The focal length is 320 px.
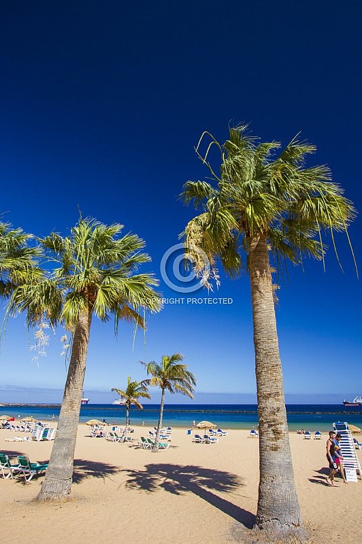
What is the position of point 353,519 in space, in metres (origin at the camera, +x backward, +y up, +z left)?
(-6.47, -5.05, -3.53)

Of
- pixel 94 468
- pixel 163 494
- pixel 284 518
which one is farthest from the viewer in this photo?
pixel 94 468

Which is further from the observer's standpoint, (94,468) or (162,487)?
(94,468)

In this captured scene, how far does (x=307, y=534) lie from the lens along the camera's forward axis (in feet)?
17.9

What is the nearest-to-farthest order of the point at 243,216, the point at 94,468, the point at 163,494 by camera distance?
the point at 243,216 < the point at 163,494 < the point at 94,468

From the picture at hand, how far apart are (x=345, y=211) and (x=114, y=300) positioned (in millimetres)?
5758

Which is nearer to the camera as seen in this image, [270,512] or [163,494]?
[270,512]

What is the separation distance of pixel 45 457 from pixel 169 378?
7227mm

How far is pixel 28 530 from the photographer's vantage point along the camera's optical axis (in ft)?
18.7

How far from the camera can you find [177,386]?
1876 centimetres

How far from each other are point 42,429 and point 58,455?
17699mm

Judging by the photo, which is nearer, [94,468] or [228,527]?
[228,527]

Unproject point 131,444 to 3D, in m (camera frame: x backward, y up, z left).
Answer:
(-22.01, -11.85, 3.38)

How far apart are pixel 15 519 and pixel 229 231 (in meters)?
7.02

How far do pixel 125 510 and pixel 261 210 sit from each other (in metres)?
7.08

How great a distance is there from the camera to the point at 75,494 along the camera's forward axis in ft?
26.3

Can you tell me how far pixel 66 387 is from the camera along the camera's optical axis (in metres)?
7.86

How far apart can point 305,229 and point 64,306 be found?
570cm

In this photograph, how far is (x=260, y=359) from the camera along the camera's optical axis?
596 cm

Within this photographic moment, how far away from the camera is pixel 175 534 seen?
566 cm

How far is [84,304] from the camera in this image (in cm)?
757

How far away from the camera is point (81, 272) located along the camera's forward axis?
787 centimetres

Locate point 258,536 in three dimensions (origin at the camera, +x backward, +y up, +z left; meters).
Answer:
(-5.27, -4.38, -1.29)
